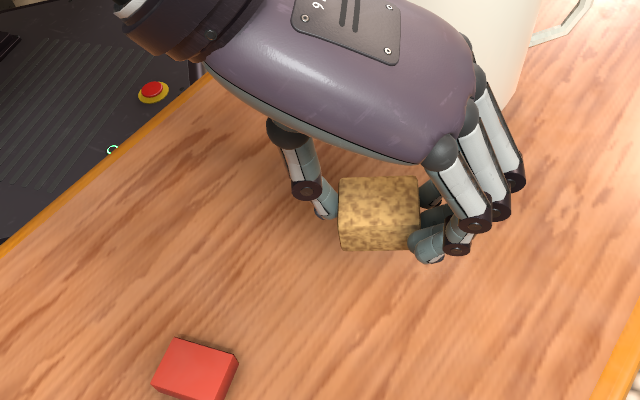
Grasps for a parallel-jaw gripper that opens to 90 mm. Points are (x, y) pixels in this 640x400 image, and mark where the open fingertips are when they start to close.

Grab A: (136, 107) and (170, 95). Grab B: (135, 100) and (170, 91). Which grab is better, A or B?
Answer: B

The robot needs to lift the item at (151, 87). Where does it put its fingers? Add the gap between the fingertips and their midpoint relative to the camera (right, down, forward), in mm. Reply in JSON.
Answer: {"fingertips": [[135, 99], [171, 84]], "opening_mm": 59, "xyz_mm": [-255, -165, 847]}

